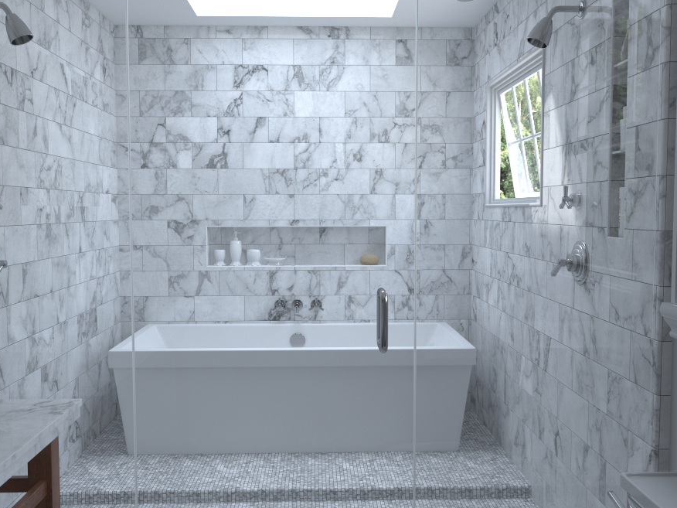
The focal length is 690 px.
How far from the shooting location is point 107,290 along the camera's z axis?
19.1ft

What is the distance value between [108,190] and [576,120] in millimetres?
4075

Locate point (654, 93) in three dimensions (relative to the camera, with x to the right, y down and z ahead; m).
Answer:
(2.37, -1.20, 5.16)

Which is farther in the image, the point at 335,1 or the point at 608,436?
the point at 335,1

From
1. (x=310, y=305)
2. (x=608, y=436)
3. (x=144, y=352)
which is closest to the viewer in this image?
(x=608, y=436)

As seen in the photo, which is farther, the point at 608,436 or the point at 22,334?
the point at 22,334

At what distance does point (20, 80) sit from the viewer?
219 inches

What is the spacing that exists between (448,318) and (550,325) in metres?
1.25

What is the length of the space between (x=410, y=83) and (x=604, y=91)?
205cm

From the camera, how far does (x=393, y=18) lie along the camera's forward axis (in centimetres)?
688

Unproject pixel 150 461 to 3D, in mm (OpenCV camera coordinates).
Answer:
(-1332, 1472, 4852)

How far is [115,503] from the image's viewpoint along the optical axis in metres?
4.52

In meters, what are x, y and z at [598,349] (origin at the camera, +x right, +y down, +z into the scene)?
(1.75, 0.64, 4.63)

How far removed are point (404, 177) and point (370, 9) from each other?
5.87ft

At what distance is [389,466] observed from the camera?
479 cm

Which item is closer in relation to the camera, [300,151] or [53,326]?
[53,326]

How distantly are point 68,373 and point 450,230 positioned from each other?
3.49 meters

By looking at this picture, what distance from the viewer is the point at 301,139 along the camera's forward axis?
6.54 metres

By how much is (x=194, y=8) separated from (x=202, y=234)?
90.1 inches

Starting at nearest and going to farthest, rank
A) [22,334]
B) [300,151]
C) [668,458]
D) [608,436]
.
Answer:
1. [668,458]
2. [608,436]
3. [22,334]
4. [300,151]

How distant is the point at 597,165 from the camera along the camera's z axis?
5.19 m

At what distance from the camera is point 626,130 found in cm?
516

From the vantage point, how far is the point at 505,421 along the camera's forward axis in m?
5.27
